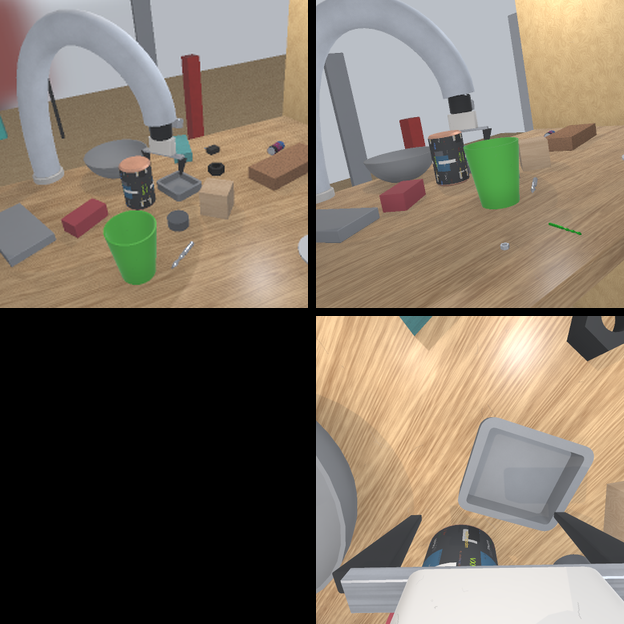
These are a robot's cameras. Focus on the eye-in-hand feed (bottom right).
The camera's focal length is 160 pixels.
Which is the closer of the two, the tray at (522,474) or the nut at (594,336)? The nut
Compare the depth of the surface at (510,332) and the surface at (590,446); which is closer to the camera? The surface at (510,332)
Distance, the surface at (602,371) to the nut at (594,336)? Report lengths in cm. 3.5cm
